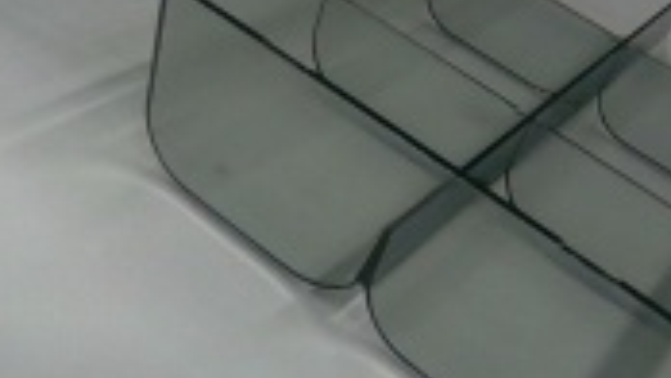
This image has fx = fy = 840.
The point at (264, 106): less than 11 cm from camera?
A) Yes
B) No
B
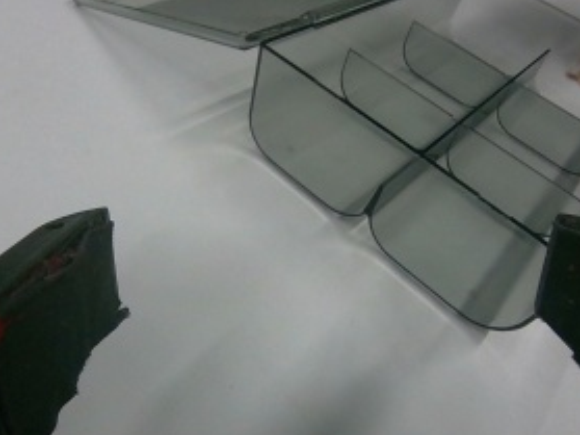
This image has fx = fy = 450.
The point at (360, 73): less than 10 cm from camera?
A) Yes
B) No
B
